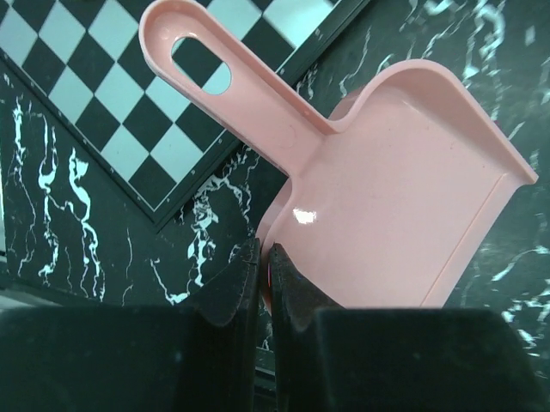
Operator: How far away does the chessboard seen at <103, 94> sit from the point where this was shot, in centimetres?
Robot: About 28.4 cm.
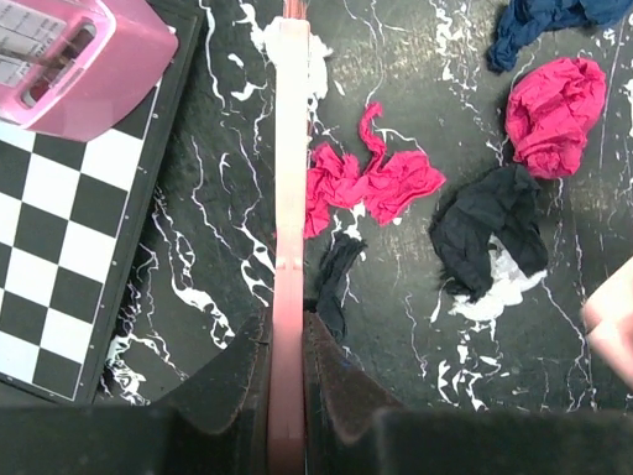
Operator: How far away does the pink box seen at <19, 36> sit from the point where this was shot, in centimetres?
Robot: About 21.0 cm.
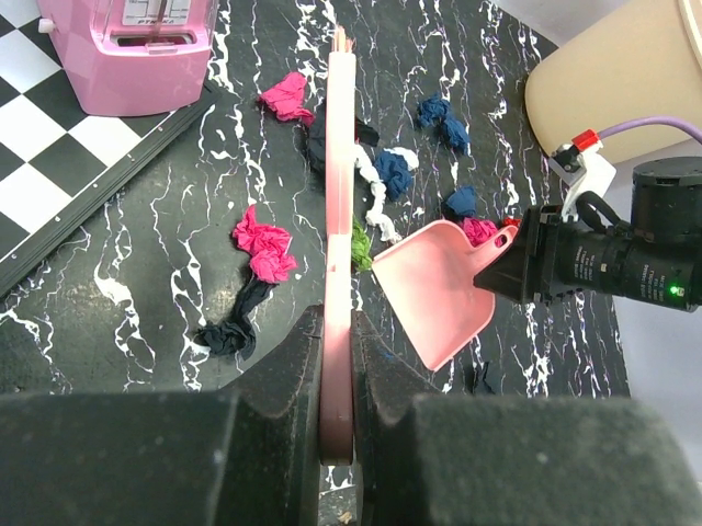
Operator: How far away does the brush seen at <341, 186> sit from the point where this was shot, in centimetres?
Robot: About 14.9 cm.
